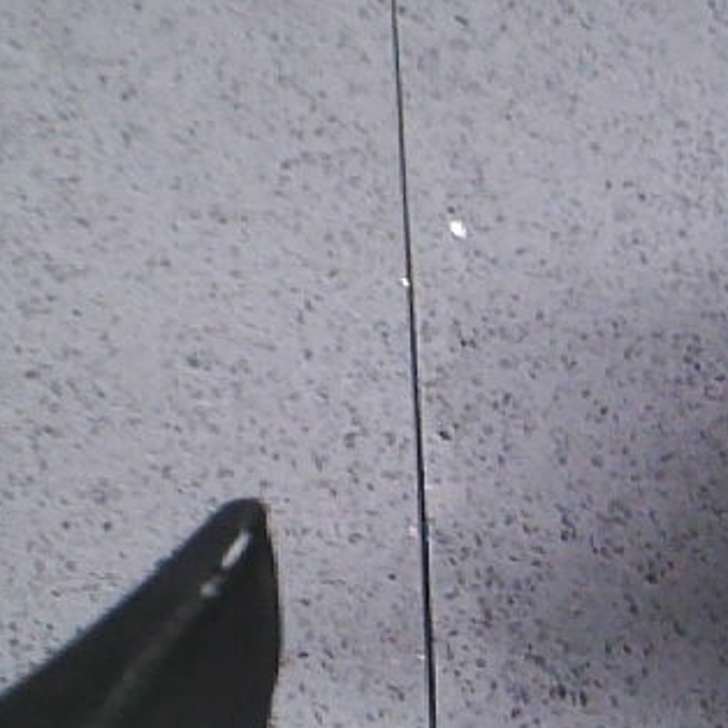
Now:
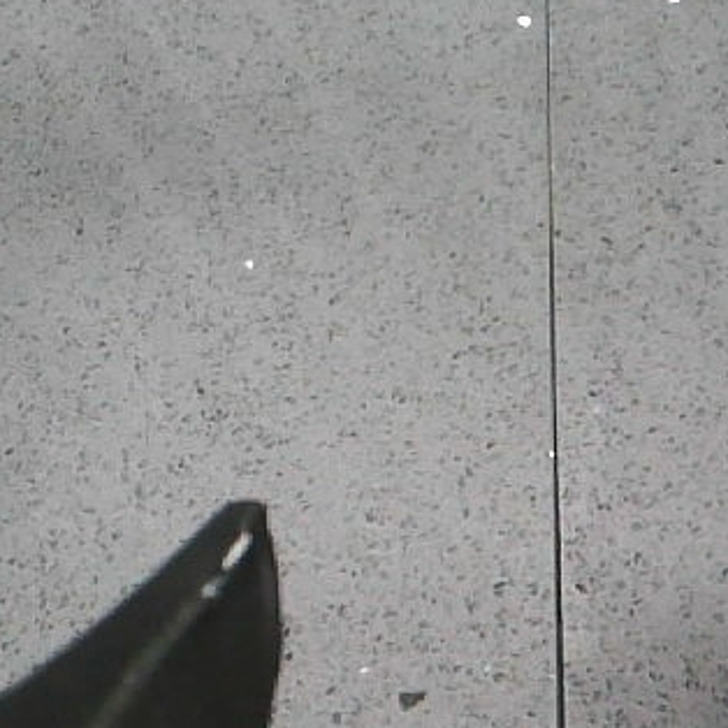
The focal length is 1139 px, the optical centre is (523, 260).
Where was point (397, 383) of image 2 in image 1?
[215, 200]
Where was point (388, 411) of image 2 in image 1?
[206, 234]
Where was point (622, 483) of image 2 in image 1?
[487, 315]
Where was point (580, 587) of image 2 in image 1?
[443, 434]
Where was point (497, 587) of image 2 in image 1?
[348, 438]
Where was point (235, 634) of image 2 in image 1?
on the gripper
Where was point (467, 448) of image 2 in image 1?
[305, 278]
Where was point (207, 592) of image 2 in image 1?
on the gripper
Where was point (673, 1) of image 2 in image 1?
out of view
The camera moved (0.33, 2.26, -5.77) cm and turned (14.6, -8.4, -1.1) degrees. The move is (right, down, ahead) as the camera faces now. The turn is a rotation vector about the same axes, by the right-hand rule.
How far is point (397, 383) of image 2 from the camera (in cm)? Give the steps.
Match in image 1: (215, 200)
Lens distortion: small
With the camera's turn undone = (215, 200) rotated by (-14.6, 8.4, 1.1) degrees = (384, 487)
Disparity in y = 487 - 383 = 104 px
Pixels from centre = 487 - 260 = 227 px
Depth = (focal length · move down - pixels from centre · move ahead) / disparity = (1139 · 2.26 - 227 · (-5.77)) / 104 = (2574.14 - (-1309.79)) / 104 = 3883.93 / 104 = 37.3 cm
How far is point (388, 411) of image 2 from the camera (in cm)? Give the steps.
Match in image 1: (206, 234)
Lens distortion: small
With the camera's turn undone = (206, 234) rotated by (-14.6, 8.4, 1.1) degrees = (373, 521)
Disparity in y = 521 - 411 = 110 px
Pixels from centre = 521 - 260 = 261 px
Depth = (focal length · move down - pixels from centre · move ahead) / disparity = (1139 · 2.26 - 261 · (-5.77)) / 110 = (2574.14 - (-1505.97)) / 110 = 4080.11 / 110 = 37.1 cm
